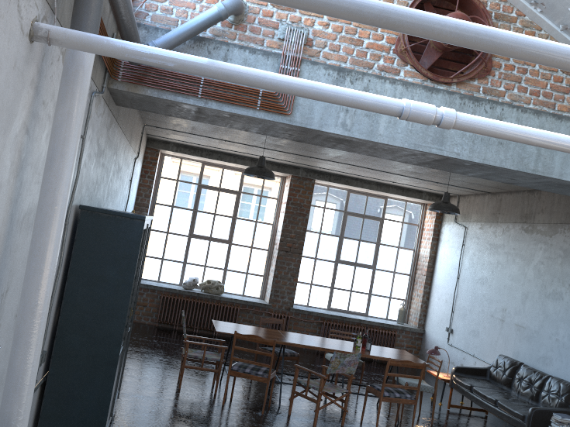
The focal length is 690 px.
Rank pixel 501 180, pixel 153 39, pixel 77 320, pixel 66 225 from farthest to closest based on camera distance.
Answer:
pixel 501 180, pixel 153 39, pixel 77 320, pixel 66 225

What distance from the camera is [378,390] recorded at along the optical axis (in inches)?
371

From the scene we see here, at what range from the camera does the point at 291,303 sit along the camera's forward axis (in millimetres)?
15169

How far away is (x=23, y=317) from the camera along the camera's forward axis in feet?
11.4

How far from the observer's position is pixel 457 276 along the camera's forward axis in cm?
1430

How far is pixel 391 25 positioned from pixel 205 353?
8.40 m

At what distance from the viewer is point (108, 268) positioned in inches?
232

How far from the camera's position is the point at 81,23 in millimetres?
3523

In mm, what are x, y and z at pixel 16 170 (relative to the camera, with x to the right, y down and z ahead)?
(-1382, -224, 3525)

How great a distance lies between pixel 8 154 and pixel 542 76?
19.0ft

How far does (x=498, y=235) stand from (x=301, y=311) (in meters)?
4.58

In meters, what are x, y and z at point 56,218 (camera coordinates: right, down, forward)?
(-1.17, 0.03, 3.51)

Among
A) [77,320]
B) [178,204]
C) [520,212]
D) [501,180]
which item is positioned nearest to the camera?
[77,320]

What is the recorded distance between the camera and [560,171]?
7164 mm

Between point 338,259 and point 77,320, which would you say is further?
point 338,259

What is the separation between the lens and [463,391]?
36.3ft

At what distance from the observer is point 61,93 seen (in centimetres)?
352

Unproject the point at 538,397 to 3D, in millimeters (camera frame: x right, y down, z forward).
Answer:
(3649, 2653, 10032)

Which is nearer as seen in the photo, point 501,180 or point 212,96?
point 212,96

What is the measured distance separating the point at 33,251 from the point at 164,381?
676 centimetres

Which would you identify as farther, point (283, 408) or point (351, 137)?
point (283, 408)

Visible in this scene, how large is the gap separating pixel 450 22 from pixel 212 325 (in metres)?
12.9

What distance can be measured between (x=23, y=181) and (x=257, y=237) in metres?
12.1
